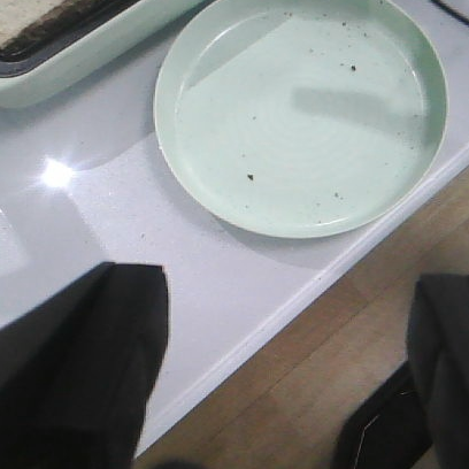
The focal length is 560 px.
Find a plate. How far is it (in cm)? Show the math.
Position in the image: (299, 106)
Endpoints: (154, 108), (446, 108)
Size in pixels = 446 − 154 = 292 px
True size ≈ 18.3 cm
Distance from the camera = focal length × true size ÷ size in pixels = 560 × 18.3 ÷ 292 = 35.1 cm
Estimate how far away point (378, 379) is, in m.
1.04
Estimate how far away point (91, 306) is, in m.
0.10
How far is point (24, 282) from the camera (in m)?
0.34
